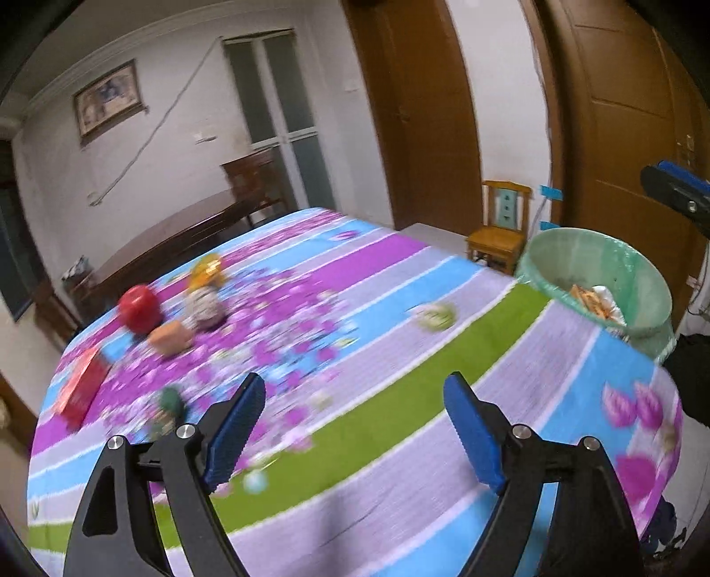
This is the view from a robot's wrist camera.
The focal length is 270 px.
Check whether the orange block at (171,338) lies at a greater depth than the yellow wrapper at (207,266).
No
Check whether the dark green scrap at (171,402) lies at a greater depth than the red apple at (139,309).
No
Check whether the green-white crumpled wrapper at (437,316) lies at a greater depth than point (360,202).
No
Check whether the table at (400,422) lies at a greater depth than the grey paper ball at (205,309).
No
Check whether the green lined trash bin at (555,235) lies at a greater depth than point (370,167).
No
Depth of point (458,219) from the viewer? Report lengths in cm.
186.8
